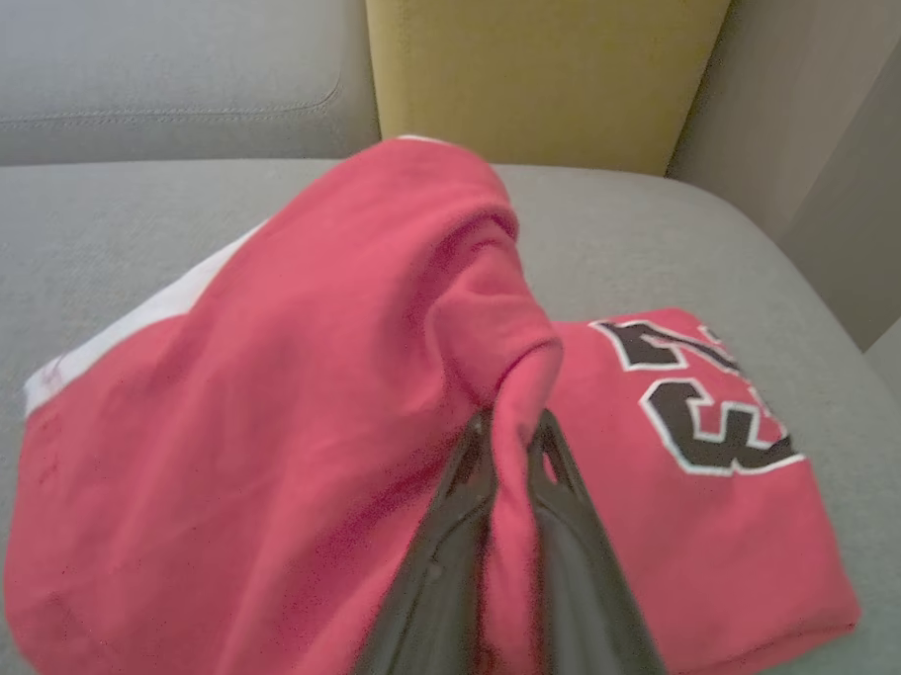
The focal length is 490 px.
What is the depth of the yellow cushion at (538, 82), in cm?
45.7
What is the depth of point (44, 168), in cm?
32.7
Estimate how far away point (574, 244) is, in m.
0.33
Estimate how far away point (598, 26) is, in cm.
39.6
